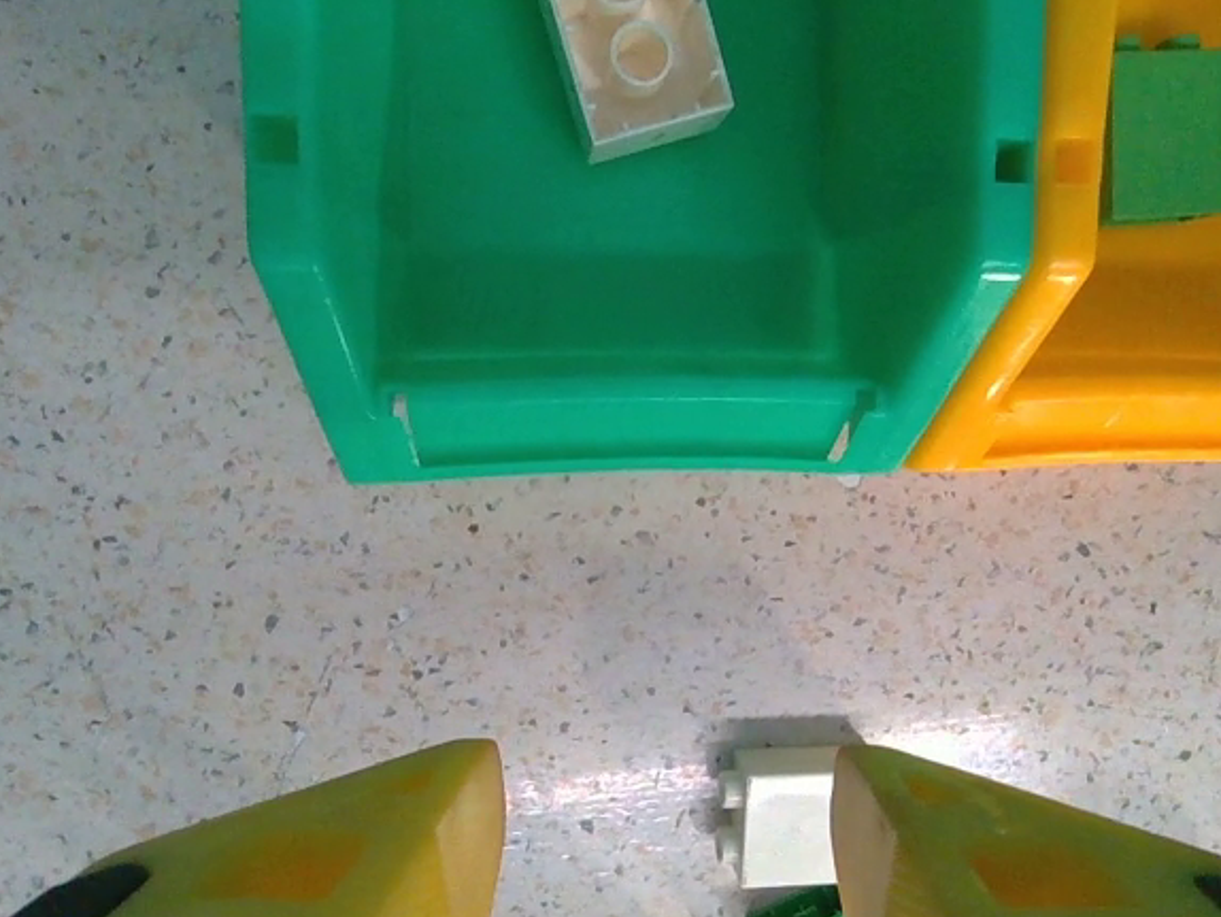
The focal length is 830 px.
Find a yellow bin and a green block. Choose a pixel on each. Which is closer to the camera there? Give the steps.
Yellow bin: pixel (1192, 347), depth: about 21.7 cm
Green block: pixel (1173, 90), depth: about 19.5 cm
Depths: 19.5 < 21.7
Closer to the camera: green block
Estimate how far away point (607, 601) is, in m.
0.213
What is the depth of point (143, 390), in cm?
19.0
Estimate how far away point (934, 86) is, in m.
0.143
